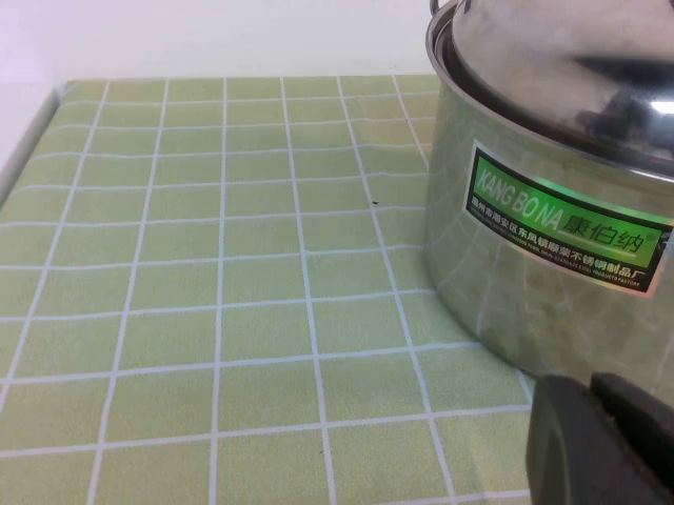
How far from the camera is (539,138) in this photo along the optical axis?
0.24 meters

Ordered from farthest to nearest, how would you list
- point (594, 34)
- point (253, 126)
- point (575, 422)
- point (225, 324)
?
1. point (253, 126)
2. point (225, 324)
3. point (594, 34)
4. point (575, 422)

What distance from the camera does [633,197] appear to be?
23.6cm

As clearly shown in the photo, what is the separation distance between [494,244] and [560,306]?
0.129 ft

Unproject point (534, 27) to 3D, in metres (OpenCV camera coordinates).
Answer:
(0.082, -0.096, 0.262)

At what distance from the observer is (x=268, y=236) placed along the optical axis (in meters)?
0.40

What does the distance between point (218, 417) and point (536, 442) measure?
0.21m

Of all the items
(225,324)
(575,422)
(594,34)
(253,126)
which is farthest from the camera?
(253,126)

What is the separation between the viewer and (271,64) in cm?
55.9

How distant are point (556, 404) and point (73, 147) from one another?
1.497 feet

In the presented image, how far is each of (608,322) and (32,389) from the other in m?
0.27

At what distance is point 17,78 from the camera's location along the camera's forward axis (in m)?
0.54

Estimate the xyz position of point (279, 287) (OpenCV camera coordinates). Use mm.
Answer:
(-30, 15, 361)

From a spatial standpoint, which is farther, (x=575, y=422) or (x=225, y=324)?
(x=225, y=324)

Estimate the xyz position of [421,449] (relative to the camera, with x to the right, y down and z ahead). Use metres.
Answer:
(0.039, 0.082, 0.279)

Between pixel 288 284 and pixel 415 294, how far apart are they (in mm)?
72

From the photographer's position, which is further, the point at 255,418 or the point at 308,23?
the point at 308,23

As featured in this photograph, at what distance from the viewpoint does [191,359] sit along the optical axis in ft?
1.05

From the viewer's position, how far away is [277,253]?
385 mm

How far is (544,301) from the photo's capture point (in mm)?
285

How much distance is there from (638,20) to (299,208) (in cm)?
23.2

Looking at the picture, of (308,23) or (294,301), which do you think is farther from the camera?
(308,23)

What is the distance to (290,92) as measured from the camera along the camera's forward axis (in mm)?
552
